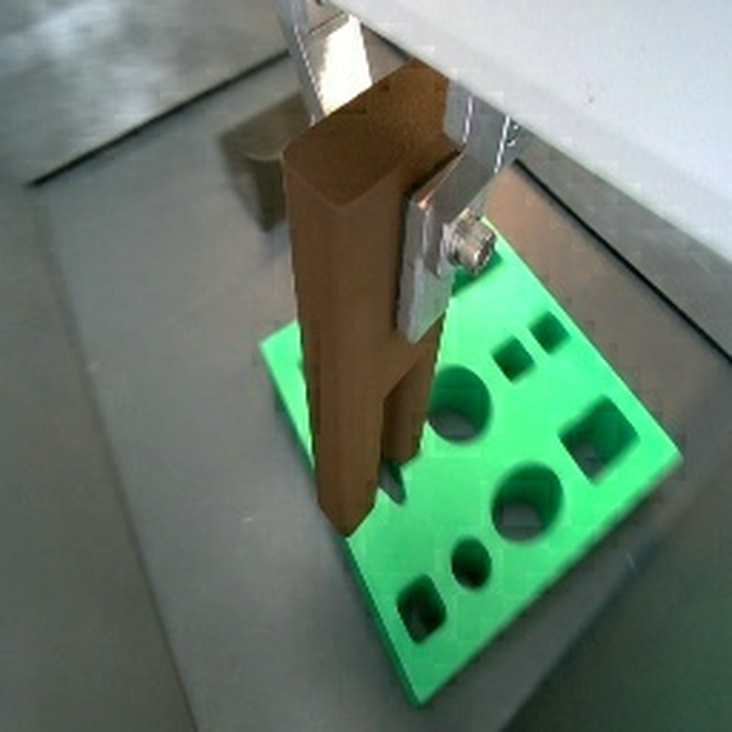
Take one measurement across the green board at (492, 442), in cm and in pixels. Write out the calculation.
Physical size ≈ 22.7 cm
Opposite edges: (356, 570), (592, 350)
Size in the image = sqrt((592 - 356)^2 + (570 - 350)^2) = 323 px
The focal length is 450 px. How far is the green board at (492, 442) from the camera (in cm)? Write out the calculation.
Distance = focal length * physical size / size in the image = 450 * 22.7 / 323 = 31.6 cm
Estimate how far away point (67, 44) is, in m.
0.541
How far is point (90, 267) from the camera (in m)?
0.484
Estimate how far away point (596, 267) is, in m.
0.459
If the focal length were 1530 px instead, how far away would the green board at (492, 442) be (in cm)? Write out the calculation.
Distance = focal length * physical size / size in the image = 1530 * 22.7 / 323 = 107.5 cm
